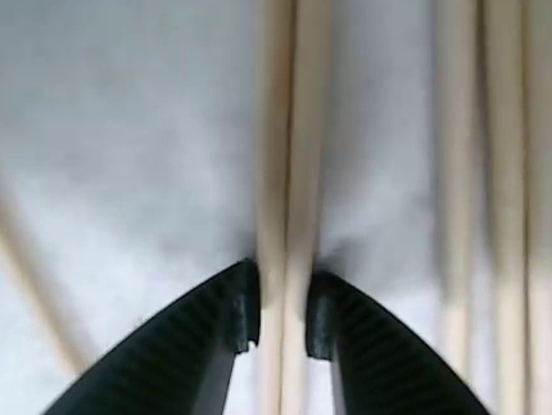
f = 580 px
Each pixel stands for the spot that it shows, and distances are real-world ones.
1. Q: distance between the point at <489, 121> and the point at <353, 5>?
3.7 centimeters
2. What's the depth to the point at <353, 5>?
11.3 centimeters
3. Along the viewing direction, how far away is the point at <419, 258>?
13.7 centimeters
